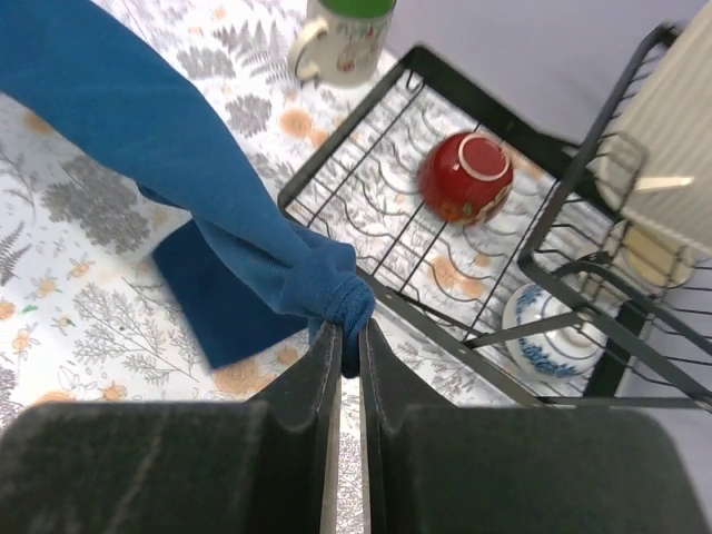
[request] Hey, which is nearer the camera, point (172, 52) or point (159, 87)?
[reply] Point (159, 87).
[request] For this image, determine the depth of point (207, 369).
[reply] Estimated at 45.0 centimeters.
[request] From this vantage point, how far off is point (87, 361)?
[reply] 43.1 centimeters from the camera.
